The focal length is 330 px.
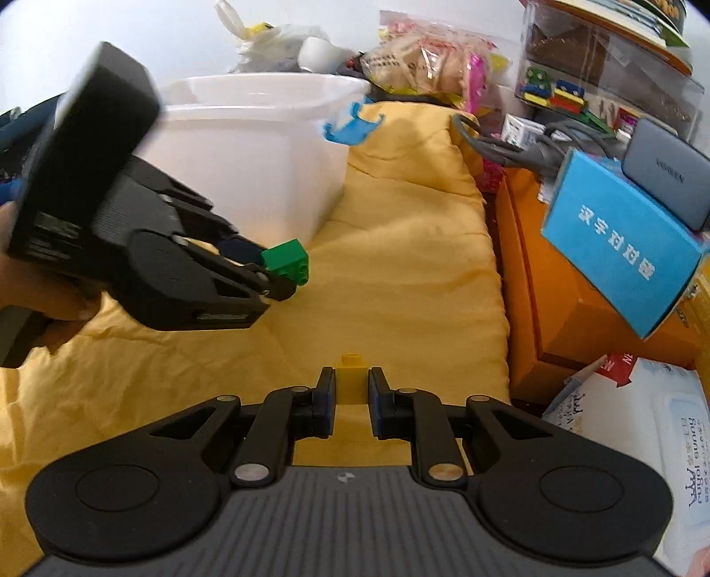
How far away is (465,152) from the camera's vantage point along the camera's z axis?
14.23 inches

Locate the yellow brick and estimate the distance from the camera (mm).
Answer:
[352, 375], 128 mm

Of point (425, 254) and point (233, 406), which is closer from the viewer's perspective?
point (233, 406)

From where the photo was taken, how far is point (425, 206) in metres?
0.36

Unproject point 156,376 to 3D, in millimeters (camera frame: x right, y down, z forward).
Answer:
(-137, 54, 198)

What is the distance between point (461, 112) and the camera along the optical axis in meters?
0.34

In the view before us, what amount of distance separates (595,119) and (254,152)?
17.88 inches

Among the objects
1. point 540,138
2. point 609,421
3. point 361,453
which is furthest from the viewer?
point 540,138

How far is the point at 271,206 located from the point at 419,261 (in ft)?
0.46

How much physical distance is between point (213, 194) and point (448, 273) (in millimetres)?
224

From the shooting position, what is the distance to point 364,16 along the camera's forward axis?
0.51 m

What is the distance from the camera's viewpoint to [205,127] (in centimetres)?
22.0

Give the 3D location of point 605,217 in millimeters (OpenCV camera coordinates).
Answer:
(139, -45, 139)

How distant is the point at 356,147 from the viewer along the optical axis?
1.380 feet

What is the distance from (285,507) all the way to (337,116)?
0.847ft

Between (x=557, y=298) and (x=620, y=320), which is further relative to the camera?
(x=557, y=298)

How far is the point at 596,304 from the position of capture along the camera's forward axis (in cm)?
14.6

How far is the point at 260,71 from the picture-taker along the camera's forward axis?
0.56 m
